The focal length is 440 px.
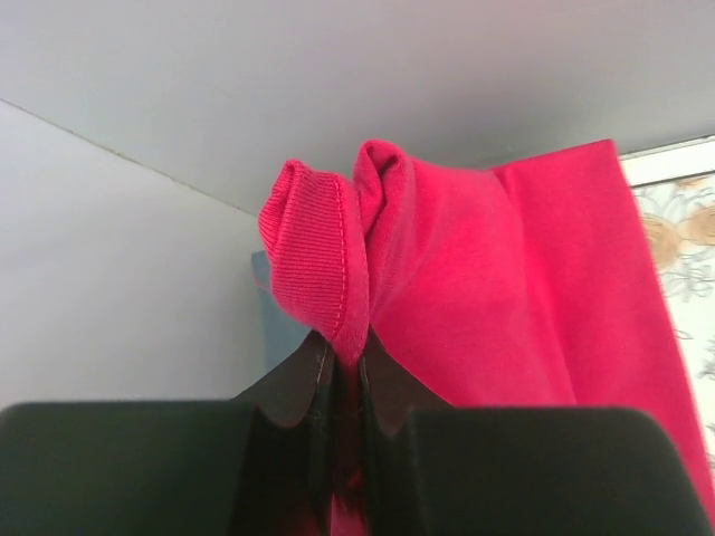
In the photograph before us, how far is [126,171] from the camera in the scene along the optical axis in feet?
0.966

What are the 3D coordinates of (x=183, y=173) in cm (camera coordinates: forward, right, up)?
(32.2, -12.2, 7.3)

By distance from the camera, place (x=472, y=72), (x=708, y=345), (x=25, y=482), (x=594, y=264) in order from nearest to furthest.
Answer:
1. (x=25, y=482)
2. (x=594, y=264)
3. (x=472, y=72)
4. (x=708, y=345)

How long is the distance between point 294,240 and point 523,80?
197 mm

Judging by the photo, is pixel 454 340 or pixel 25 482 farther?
pixel 454 340

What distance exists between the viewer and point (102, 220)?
0.275 metres

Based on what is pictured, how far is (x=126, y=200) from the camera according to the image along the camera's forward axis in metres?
0.292

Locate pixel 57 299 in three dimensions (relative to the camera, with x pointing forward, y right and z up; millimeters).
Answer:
(246, -165, -16)

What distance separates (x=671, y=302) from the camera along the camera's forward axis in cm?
27.7

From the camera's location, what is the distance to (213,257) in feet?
1.176

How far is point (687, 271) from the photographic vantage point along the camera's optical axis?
276 mm

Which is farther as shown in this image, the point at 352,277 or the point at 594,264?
the point at 594,264

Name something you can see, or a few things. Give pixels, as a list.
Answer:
- crimson-pink t-shirt (480,280)

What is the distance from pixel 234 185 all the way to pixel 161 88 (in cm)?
11.8

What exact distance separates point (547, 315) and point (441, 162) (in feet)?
0.562

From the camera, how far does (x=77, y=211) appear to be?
0.262 meters

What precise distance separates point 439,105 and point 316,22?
3.70 inches

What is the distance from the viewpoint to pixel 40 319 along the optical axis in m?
0.237
